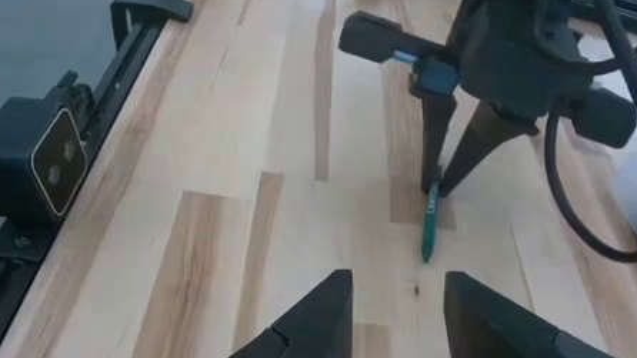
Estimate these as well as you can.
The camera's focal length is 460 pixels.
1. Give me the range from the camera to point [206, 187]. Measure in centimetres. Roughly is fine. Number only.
29
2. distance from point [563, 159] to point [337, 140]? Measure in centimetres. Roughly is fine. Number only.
20
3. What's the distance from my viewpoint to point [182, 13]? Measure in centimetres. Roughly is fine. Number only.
41
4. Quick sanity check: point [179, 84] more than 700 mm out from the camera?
no
